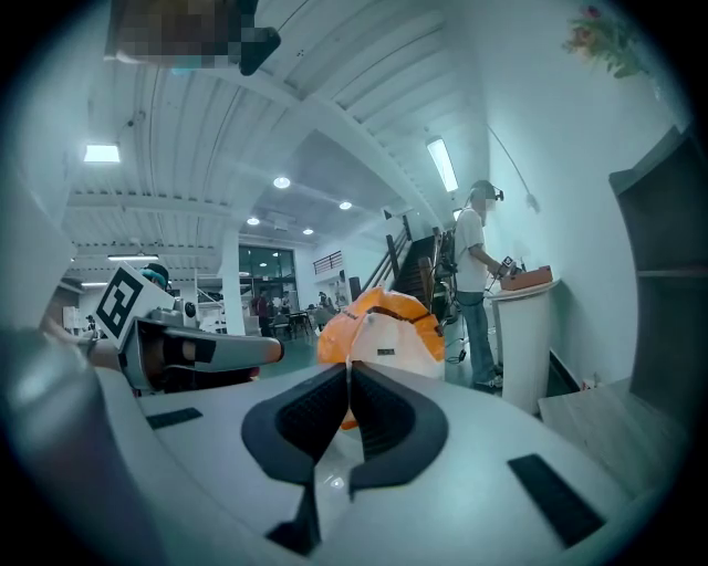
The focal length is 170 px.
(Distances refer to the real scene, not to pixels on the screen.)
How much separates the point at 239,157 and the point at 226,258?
1680 millimetres

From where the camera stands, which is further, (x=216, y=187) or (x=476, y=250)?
(x=216, y=187)

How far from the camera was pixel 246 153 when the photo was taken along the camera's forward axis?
1421 mm

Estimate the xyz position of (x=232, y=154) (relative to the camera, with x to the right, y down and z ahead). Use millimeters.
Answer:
(-1358, -1442, 1377)

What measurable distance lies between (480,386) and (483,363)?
0.232m

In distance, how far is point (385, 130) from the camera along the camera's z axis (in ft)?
4.969

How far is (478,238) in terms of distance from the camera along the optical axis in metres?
1.016

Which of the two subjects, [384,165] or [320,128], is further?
[384,165]

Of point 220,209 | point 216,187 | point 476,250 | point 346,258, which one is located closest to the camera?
point 476,250

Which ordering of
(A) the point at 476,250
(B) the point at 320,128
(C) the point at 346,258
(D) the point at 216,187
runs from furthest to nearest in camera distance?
(C) the point at 346,258
(D) the point at 216,187
(B) the point at 320,128
(A) the point at 476,250

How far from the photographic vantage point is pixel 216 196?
6.329 ft

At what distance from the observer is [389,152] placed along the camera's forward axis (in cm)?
185.8

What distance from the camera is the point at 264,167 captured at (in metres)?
1.569

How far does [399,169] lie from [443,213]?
97.52 inches

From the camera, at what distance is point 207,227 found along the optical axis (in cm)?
254.8

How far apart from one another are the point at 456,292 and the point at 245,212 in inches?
116.03

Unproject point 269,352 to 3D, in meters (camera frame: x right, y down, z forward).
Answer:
(-0.072, 0.063, 0.130)

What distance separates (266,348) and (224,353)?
36 millimetres

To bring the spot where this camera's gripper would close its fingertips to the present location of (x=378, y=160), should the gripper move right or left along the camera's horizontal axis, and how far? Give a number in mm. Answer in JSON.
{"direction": "right", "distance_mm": 335}

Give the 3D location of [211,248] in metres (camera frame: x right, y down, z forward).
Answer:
(-3.477, -0.801, 3.372)

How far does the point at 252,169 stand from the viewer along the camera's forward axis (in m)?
1.611

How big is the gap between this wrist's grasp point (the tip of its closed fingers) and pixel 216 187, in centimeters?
286.3

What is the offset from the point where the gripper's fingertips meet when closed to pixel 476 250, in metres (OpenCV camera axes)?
(0.903, -0.270, 0.922)

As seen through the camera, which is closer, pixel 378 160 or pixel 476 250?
pixel 476 250

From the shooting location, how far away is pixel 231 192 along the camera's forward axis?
1.973 m

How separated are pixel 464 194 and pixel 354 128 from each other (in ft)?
9.453
